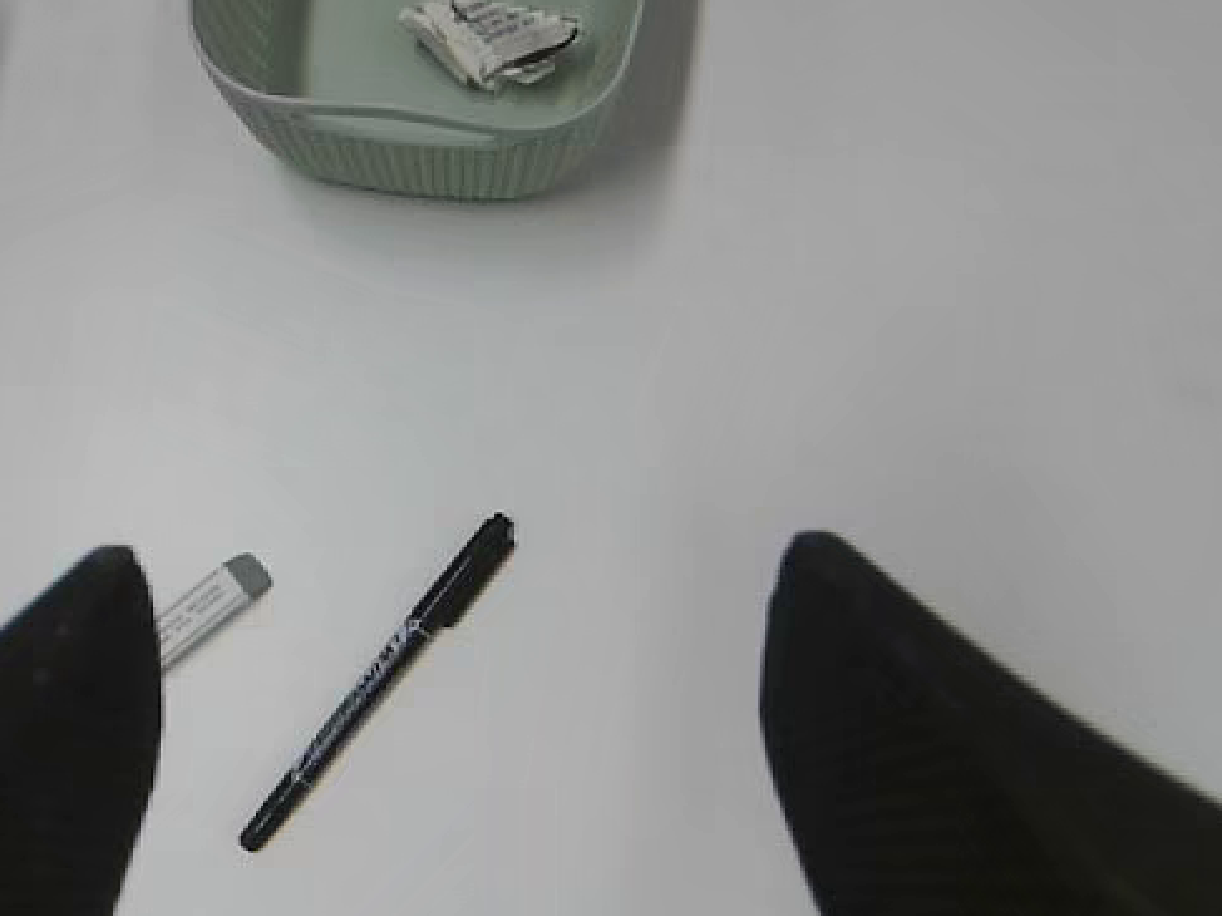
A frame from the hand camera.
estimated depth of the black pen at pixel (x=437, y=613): 16.7 in
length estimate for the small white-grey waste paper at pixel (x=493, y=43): 2.5 in
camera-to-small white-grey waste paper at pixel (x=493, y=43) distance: 18.3 in
